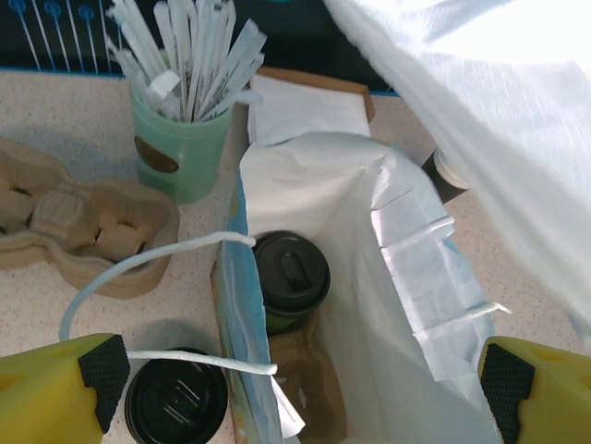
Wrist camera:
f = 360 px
Relative to the end effector, the pale green cup falls on the left.
The forward offset of the pale green cup from the gripper's fingertips along the gripper's pointing direction is thirty centimetres.
Pointing the fingers straight at the brown moulded-pulp cup carrier calls for a shift of one centimetre right and twenty-six centimetres down.
